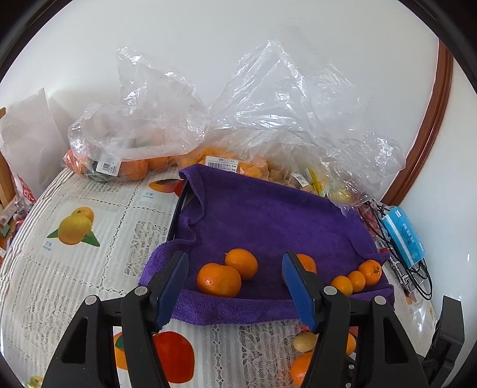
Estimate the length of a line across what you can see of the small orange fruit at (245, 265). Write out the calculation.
Real size ≈ 3.7 cm
Edge pixels: (229, 251), (255, 274)
Apparent size = √((255 − 229)² + (274 − 251)²) = 35 px
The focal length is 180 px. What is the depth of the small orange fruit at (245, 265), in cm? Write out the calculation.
Depth = focal length × real size / apparent size = 180 × 3.7 / 35 = 19.0 cm
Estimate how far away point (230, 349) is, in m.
0.136
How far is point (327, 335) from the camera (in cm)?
4.8
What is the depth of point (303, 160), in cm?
30.5
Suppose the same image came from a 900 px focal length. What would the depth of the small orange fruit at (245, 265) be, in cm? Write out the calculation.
Depth = focal length × real size / apparent size = 900 × 3.7 / 35 = 95.1 cm
